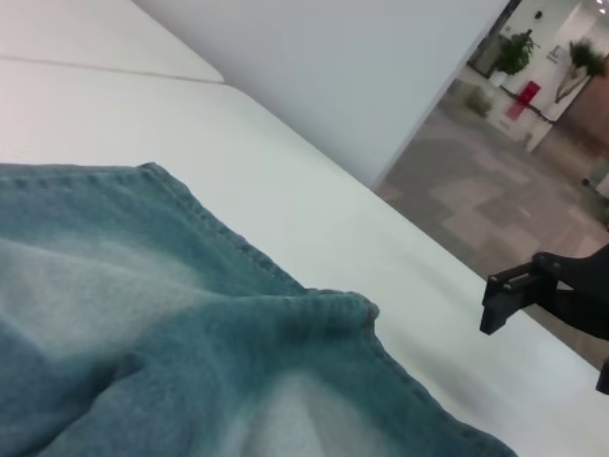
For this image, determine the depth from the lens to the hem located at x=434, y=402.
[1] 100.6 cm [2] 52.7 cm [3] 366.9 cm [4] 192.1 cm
2
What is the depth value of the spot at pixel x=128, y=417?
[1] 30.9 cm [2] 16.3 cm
1
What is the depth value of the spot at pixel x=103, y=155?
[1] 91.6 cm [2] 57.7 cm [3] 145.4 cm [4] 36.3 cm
2
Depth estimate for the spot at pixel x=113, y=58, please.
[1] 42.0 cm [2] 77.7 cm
2
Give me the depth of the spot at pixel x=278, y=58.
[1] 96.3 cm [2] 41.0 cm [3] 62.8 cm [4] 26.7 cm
1
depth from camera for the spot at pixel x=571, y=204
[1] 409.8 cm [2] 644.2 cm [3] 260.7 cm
2
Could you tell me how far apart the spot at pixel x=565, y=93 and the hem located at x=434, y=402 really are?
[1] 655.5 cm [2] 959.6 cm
1
